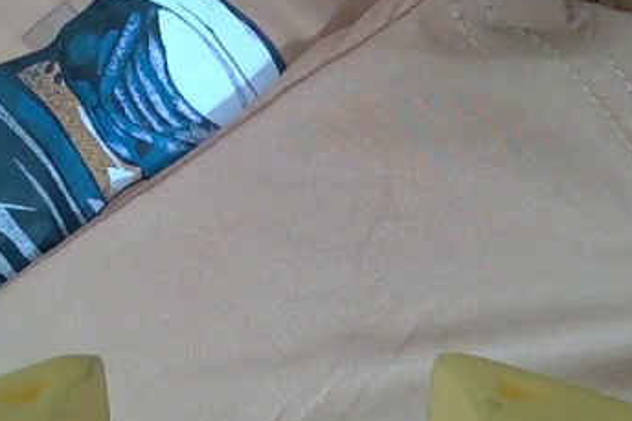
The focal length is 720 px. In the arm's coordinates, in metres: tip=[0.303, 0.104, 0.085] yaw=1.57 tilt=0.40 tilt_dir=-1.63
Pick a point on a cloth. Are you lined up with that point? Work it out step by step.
Cloth: at (537, 149)
Going straight down, the gripper lands at: (394, 156)
Gap right in the image ~ 0.028 m
Gap up in the image ~ 0.007 m
Image right, in the arm's axes = (cos(yaw), sin(yaw)) = (cos(1.57), sin(1.57)) = (0.001, 1.000)
Image up, in the arm's axes = (-sin(yaw), cos(yaw)) = (-1.000, 0.001)
Move = gap right * image right + gap up * image up = 0.028 * (0.001, 1.000) + 0.007 * (-1.000, 0.001) = (-0.007, 0.028) m
Goal = tip + move = (0.303, 0.104) + (-0.007, 0.028) = (0.296, 0.132) m
Length of the move = sqrt((-0.007)**2 + 0.028**2) = 0.029 m
Lined up (within 0.02 m)? 0.029 >= 0.02, so no
